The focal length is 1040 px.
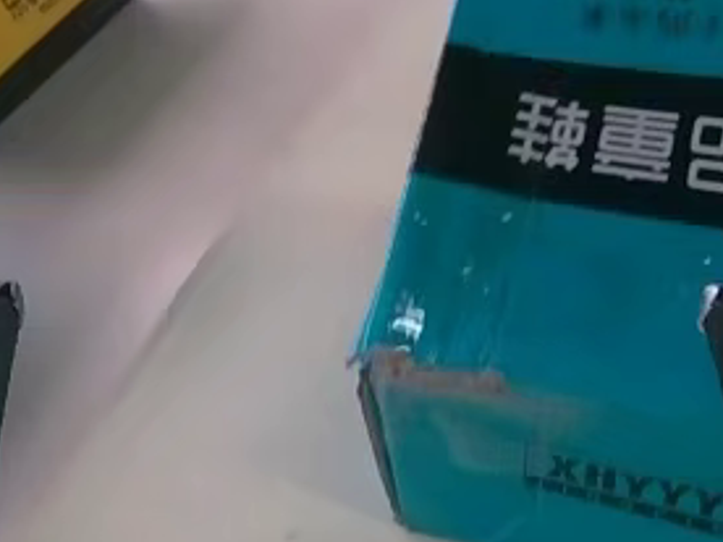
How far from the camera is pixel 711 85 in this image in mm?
246

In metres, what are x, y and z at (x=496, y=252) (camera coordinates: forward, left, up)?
(0.243, -0.031, 0.004)

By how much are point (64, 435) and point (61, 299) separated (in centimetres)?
7.8

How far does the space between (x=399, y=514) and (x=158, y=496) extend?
0.078 metres

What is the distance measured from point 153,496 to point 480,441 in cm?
12.1

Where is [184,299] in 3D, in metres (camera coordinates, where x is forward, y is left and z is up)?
(0.393, 0.068, -0.011)

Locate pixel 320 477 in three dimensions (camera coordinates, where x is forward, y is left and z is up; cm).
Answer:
(31.6, 1.3, -6.3)

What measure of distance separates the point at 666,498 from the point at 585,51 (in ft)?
0.355

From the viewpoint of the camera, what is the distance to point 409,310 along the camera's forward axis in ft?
0.788

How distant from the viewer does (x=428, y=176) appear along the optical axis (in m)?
0.255

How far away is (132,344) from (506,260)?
180 millimetres

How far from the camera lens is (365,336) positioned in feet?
0.784

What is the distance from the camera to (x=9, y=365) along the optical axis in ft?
0.323

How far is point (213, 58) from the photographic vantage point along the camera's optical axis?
1.764 feet

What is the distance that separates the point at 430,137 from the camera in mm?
260

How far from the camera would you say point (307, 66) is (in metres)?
0.522

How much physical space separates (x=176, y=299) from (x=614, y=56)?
20.1cm

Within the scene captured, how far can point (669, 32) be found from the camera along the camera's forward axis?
0.254 metres
